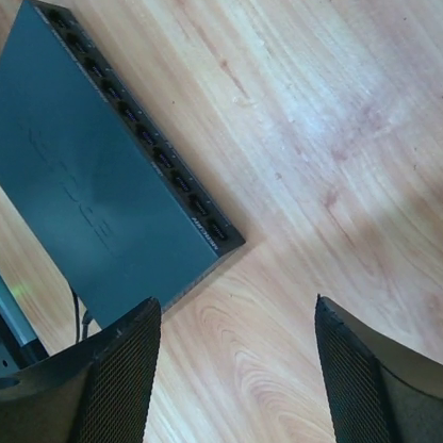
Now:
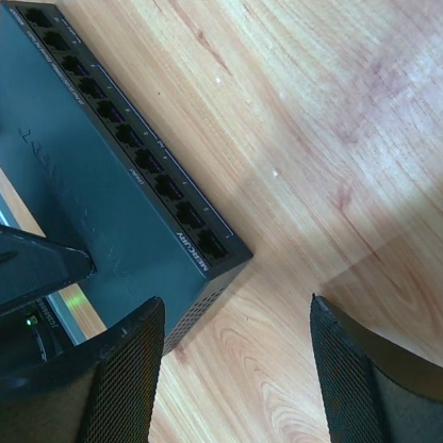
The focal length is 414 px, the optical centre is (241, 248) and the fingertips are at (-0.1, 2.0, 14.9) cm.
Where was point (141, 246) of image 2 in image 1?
[150, 229]
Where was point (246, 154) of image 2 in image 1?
[251, 160]
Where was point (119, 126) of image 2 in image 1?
[136, 125]
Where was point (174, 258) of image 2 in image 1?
[186, 239]
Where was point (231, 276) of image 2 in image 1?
[223, 259]
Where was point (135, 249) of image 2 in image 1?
[142, 232]
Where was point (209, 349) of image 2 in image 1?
[185, 326]
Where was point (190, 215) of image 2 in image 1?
[196, 206]
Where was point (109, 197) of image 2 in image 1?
[121, 185]
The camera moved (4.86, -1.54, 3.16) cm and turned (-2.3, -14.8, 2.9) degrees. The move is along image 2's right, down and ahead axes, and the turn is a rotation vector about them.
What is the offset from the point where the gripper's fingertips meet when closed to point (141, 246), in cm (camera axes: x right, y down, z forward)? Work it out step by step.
Same point in image 1: (150, 229)
Lens distortion: small
Without the rotation = (150, 229) rotated by (2.3, 14.8, -2.9) degrees = (257, 215)
Parallax in x = 257 - 141 = 116 px
Pixels from centre = 257 - 241 = 16 px
Depth = (focal length * move right - pixels from centre * move ahead) / parallax = (414 * 4.86 - 16 * 3.16) / 116 = (2012.04 - 50.56) / 116 = 1961.48 / 116 = 16.9 cm
Right of the camera = (x - centre x) * depth / focal length = (141 - 241) * 16.9 / 414 = -4.1 cm
Down from the camera = (y - centre y) * depth / focal length = (246 - 248) * 16.9 / 414 = -0.1 cm
From the fingertips = (right, down, depth) - fingertips = (-4.1, -0.1, 16.9) - (-0.1, 2.0, 14.9) = (-4.0, -2.1, 2.0) cm
Between the fingers? no
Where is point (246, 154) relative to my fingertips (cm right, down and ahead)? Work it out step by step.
Same point in image 1: (251, 160)
Lens distortion: small
Without the rotation = (251, 160) rotated by (2.3, 14.8, -2.9) degrees = (357, 135)
Parallax in x = 357 - 246 = 111 px
Pixels from centre = 357 - 241 = 116 px
Depth = (focal length * move right - pixels from centre * move ahead) / parallax = (414 * 4.86 - 116 * 3.16) / 111 = (2012.04 - 366.56) / 111 = 1645.48 / 111 = 14.8 cm
Right of the camera = (x - centre x) * depth / focal length = (246 - 241) * 14.8 / 414 = 0.2 cm
Down from the camera = (y - centre y) * depth / focal length = (154 - 248) * 14.8 / 414 = -3.4 cm
From the fingertips = (right, down, depth) - fingertips = (0.2, -3.4, 14.8) - (-0.1, 2.0, 14.9) = (0.3, -5.4, -0.1) cm
Between the fingers? no
